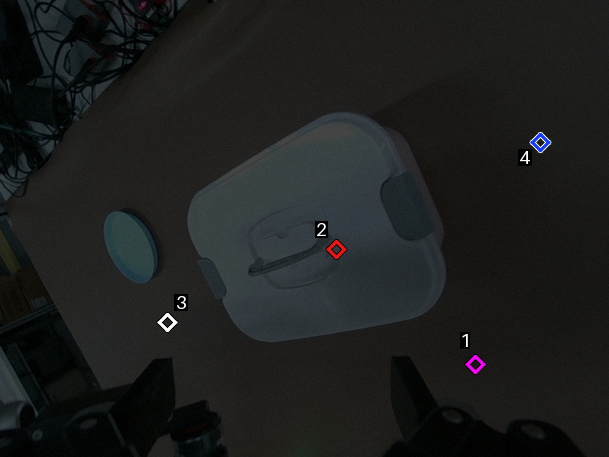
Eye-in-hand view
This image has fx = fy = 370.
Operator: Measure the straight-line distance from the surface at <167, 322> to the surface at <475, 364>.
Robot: 726 millimetres
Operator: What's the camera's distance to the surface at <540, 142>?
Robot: 416 millimetres
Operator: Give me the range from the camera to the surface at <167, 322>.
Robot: 941 millimetres
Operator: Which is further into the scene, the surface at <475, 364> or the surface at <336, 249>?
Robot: the surface at <475, 364>
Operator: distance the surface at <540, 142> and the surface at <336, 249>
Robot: 264 millimetres
